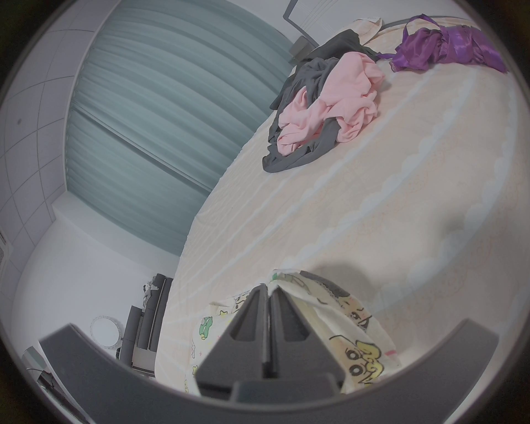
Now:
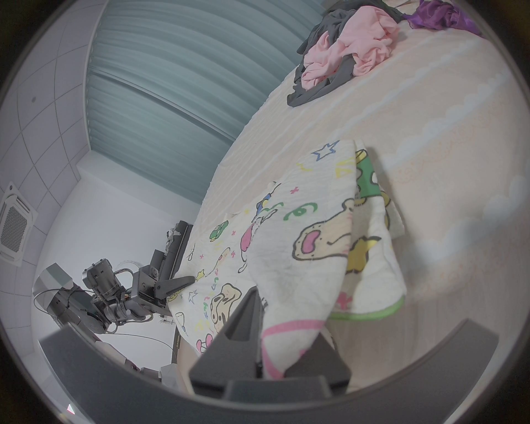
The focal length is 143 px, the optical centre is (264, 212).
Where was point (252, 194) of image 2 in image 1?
[234, 283]
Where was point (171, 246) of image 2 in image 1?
[148, 302]
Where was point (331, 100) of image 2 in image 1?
[315, 176]
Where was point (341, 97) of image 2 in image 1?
[327, 174]
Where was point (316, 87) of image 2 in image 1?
[295, 153]
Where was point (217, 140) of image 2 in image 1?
[193, 191]
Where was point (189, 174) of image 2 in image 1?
[166, 225]
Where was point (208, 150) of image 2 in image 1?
[184, 200]
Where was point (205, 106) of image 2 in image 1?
[181, 157]
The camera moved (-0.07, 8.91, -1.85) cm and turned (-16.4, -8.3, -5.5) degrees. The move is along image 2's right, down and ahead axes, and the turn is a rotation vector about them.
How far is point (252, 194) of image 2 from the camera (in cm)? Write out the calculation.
Match in image 1: (234, 283)
Lens distortion: too large to triangulate
Estimated depth: about 29.2 cm
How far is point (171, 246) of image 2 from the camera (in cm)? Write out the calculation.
Match in image 1: (148, 302)
Lens distortion: too large to triangulate
Estimated depth: about 206.7 cm
